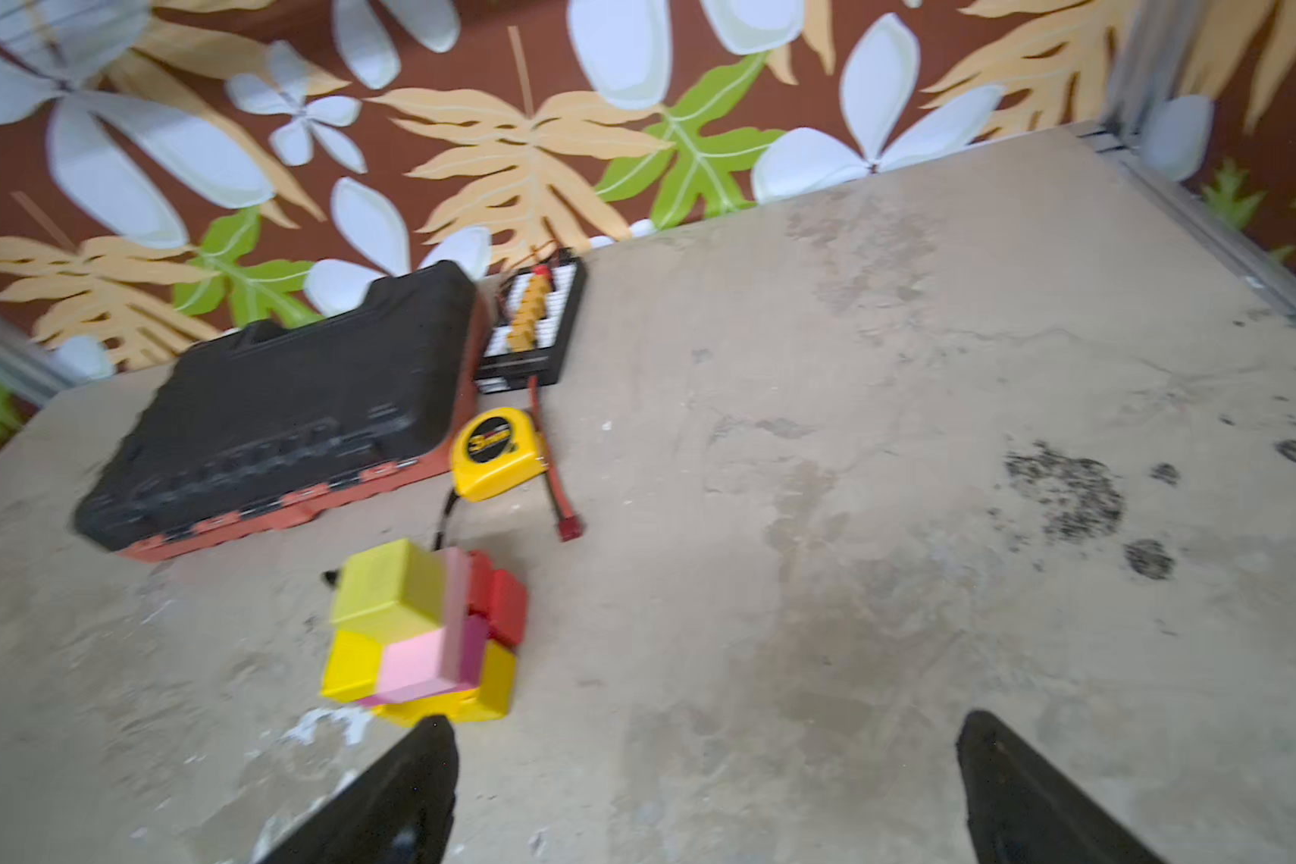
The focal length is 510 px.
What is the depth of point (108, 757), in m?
0.299
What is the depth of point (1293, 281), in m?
0.350
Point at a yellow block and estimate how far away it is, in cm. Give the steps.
Pixel: (394, 579)
Endpoints: (383, 644), (395, 541)
Size in pixels = sqrt((395 - 383)^2 + (644 - 541)^2) = 104 px
Real size ≈ 4.2 cm
Distance from the camera = focal length * real size / size in pixels = 510 * 4.2 / 104 = 20.6 cm
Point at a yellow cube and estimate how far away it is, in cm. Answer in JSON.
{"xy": [348, 684], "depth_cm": 22.4}
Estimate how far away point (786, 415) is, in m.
0.333
